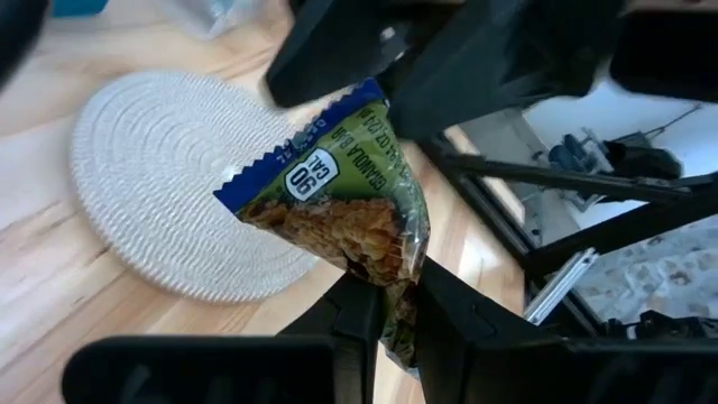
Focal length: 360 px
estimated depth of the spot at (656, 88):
13.1 cm
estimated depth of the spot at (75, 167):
21.5 cm
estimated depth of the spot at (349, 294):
7.6 cm
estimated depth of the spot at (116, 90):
25.5 cm
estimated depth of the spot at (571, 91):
12.5 cm
